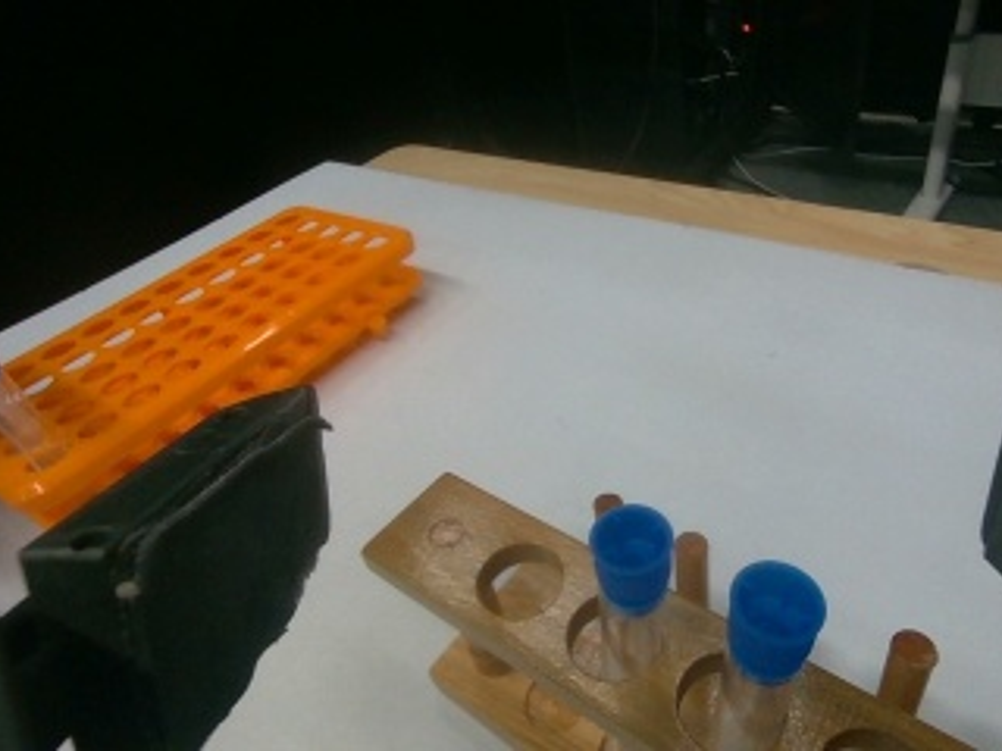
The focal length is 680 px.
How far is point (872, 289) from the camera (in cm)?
39.4
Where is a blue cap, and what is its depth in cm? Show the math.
Location: (627, 533)
Endpoints: (630, 505), (630, 614)
Span in the image = 614 - 505 = 109 px
True span: about 2.2 cm
Depth = focal length * true span / span in the image = 680 * 2.2 / 109 = 13.7 cm
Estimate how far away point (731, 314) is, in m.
0.394
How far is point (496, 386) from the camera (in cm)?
37.3
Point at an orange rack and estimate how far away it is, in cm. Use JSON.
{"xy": [242, 323], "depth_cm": 36.6}
